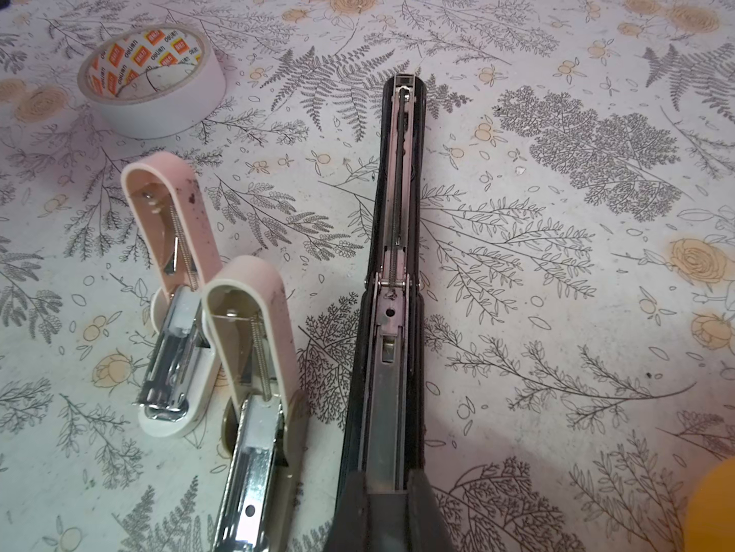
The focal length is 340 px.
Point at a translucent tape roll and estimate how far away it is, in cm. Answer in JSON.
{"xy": [151, 80], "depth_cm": 27.2}
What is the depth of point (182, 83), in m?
0.23
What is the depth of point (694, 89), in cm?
24.9
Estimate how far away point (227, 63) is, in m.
0.28
